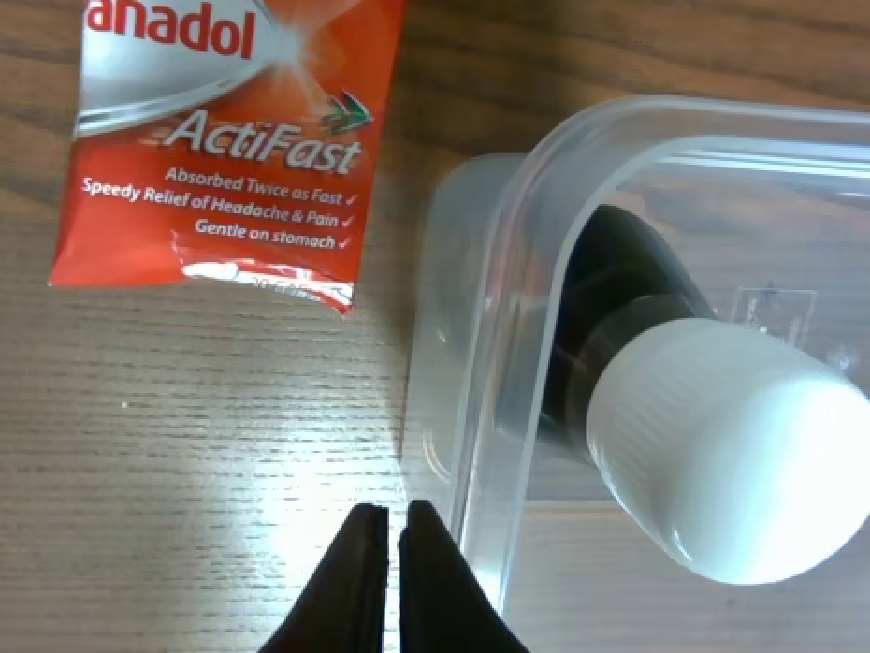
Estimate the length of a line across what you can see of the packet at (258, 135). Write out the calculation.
Real size: about 6.1 cm
Edges: (79, 113), (376, 151)
Size in the image = sqrt((376 - 79)^2 + (151 - 113)^2) = 299 px
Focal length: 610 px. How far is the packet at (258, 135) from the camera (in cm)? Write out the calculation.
Depth = focal length * real size / size in the image = 610 * 6.1 / 299 = 12.4 cm
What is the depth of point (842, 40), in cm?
17.6
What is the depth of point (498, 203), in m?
0.174
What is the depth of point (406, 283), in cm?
17.8
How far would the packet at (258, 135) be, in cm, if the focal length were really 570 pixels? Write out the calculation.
Depth = focal length * real size / size in the image = 570 * 6.1 / 299 = 11.6 cm
